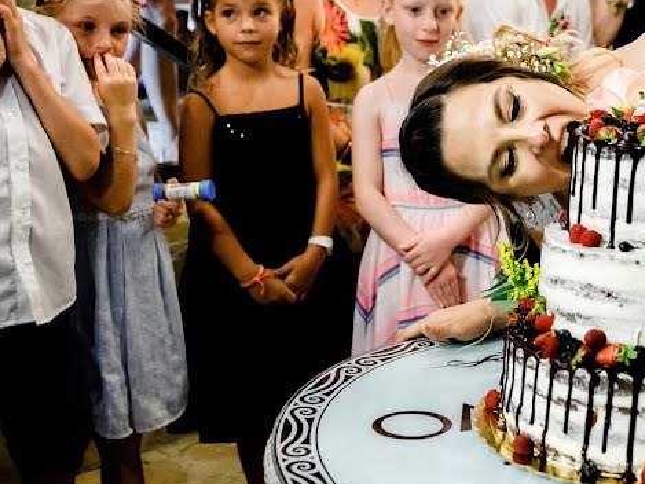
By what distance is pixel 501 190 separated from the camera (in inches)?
71.8

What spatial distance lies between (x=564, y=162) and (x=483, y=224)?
1.04 m

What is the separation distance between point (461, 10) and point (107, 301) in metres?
1.32

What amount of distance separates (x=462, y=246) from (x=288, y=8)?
86 centimetres

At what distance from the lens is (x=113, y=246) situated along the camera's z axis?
2594 mm

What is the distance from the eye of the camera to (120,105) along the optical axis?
244 cm

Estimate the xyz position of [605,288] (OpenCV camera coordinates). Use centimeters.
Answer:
(40, 7, 142)

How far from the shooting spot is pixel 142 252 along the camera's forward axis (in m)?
2.64

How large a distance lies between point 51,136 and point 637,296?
4.55 feet

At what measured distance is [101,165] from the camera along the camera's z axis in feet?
8.06

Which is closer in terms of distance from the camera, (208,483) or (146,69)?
(208,483)

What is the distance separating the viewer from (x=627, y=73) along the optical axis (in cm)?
174

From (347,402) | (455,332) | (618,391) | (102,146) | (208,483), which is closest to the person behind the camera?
(618,391)

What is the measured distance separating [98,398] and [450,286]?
0.94 metres

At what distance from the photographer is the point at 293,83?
2974mm

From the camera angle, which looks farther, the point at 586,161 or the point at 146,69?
the point at 146,69

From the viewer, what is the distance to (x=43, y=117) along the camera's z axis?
227 centimetres

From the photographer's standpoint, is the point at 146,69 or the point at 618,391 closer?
the point at 618,391

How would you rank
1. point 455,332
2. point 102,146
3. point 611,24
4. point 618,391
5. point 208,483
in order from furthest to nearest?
point 611,24, point 208,483, point 102,146, point 455,332, point 618,391

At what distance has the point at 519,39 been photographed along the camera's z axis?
1.97 m

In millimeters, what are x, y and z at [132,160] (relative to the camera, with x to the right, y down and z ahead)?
(-444, -194, 2467)

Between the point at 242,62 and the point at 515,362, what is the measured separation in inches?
64.8

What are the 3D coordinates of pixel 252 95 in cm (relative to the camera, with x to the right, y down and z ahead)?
(-20, -42, 293)
